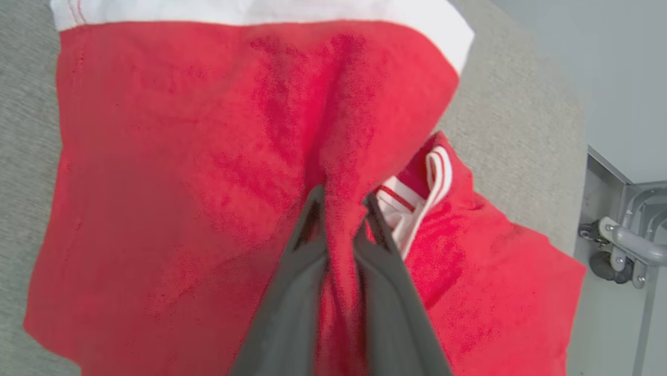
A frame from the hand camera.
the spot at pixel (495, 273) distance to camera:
22.0 centimeters.
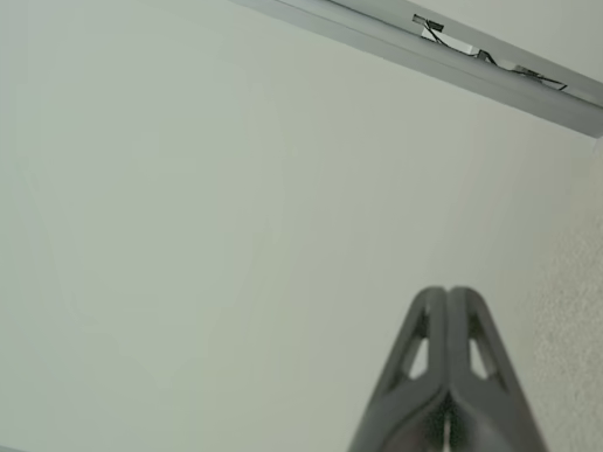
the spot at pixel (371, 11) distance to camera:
64.0 centimeters.
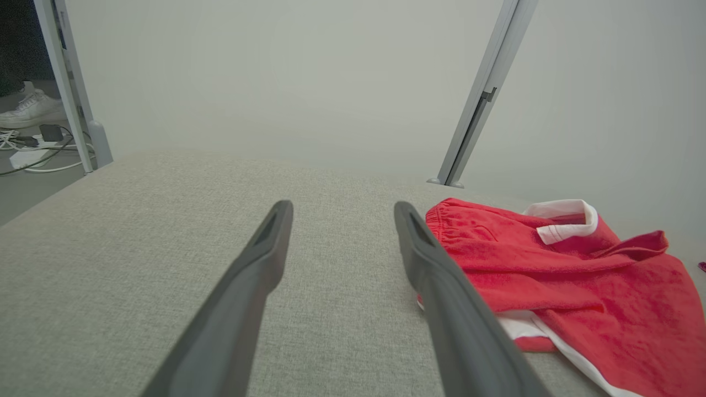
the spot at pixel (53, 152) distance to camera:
100.3 centimeters.
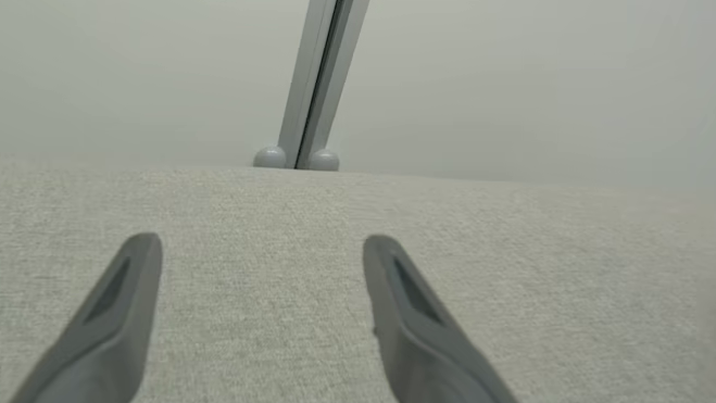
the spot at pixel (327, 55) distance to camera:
61.7 centimeters.
